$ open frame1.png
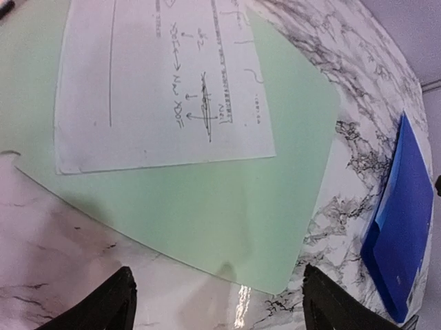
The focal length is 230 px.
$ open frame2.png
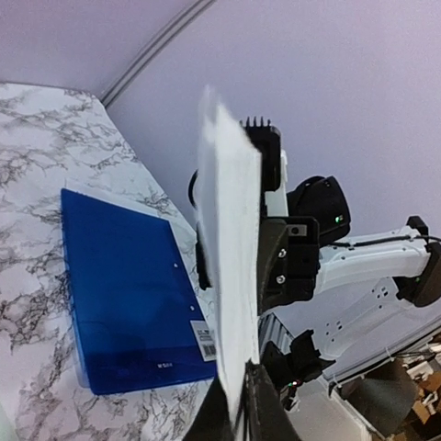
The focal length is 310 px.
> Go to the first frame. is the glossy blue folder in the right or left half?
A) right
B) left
A)
